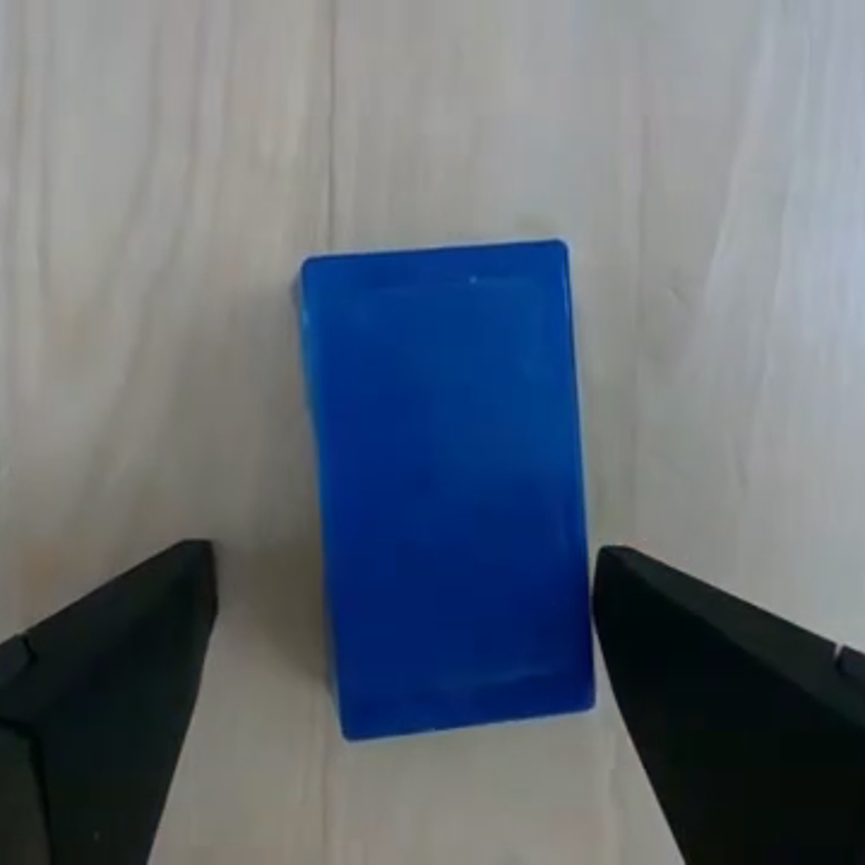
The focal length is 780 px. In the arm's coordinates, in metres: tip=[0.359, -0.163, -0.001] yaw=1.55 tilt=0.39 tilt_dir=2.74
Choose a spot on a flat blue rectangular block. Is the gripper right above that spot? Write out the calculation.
Flat blue rectangular block: pixel (448, 488)
Going straight down, the gripper lands at: (398, 576)
Error right in the picture ≈ 0.003 m
Error up in the picture ≈ 0.013 m
Picture right, in the arm's axes = (cos(yaw), sin(yaw)) = (cos(1.55), sin(1.55)) = (0.021, 1.000)
Picture up, in the arm's axes = (-sin(yaw), cos(yaw)) = (-1.000, 0.021)
Move = error right * picture right + error up * picture up = 0.003 * (0.021, 1.000) + 0.013 * (-1.000, 0.021) = (-0.013, 0.003) m
Goal = tip + move = (0.359, -0.163) + (-0.013, 0.003) = (0.346, -0.160) m
Length of the move = sqrt((-0.013)^2 + 0.003^2) = 0.013 m
Lined up (within 0.02 m)? 0.013 < 0.02, so yes
